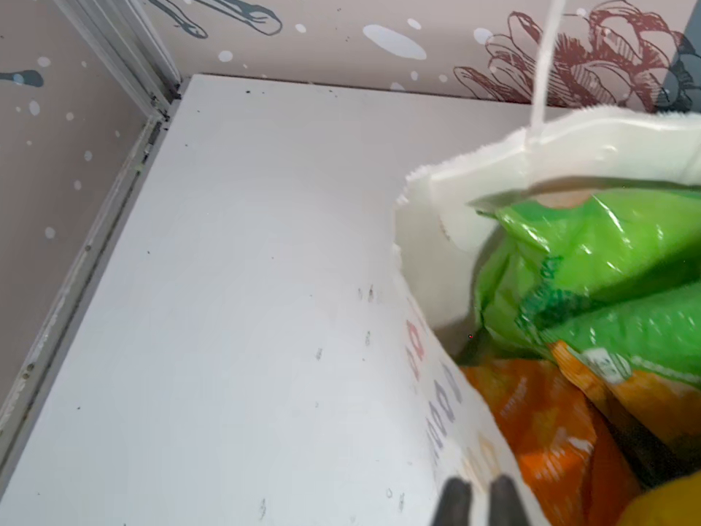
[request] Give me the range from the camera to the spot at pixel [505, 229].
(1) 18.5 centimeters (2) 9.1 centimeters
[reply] (1) 18.5 centimeters
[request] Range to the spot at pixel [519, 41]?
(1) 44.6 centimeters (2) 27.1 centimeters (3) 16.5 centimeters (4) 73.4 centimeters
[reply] (1) 44.6 centimeters
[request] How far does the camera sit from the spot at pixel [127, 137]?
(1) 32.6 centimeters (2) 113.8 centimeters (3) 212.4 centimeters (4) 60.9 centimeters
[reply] (4) 60.9 centimeters
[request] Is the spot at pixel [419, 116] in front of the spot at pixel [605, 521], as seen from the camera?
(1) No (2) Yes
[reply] (1) No
